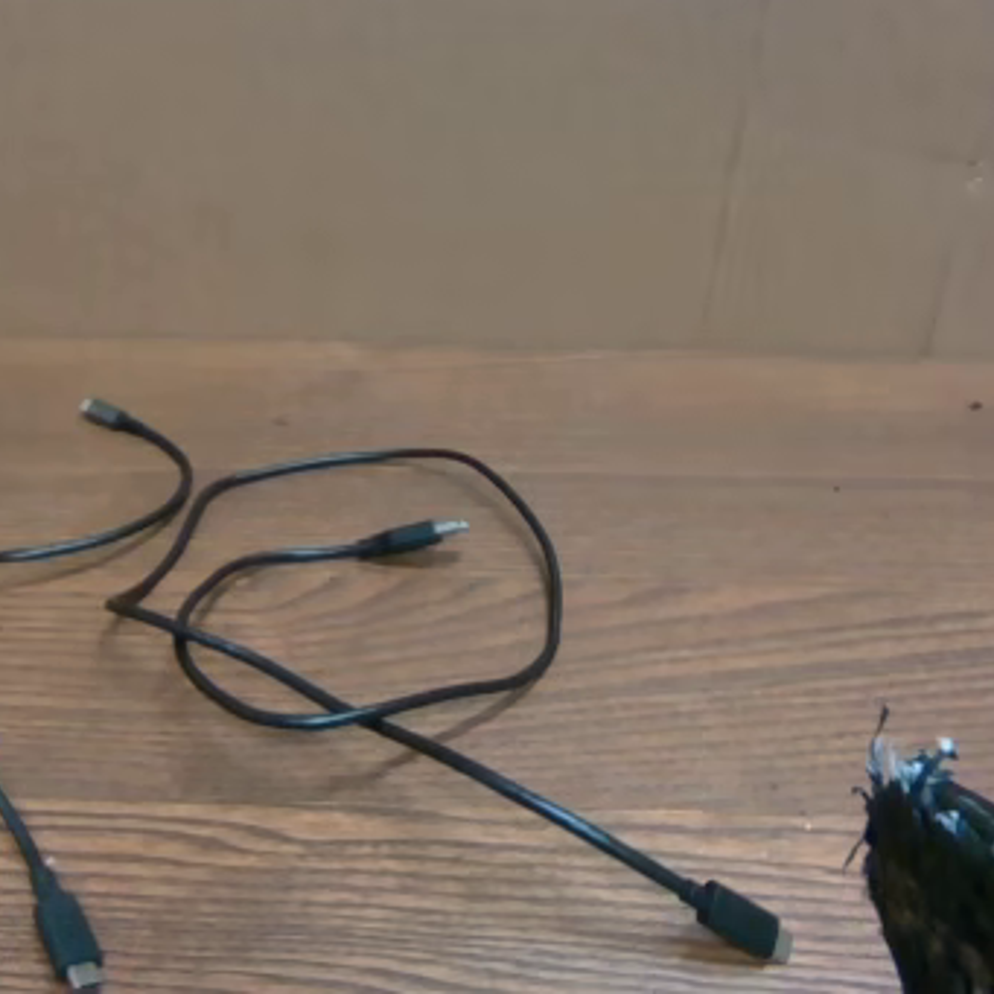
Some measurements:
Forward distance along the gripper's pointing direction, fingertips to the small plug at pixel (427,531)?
Around 29.3 centimeters to go.
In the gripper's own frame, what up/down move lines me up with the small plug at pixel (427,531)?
Shift 13.6 centimeters down.
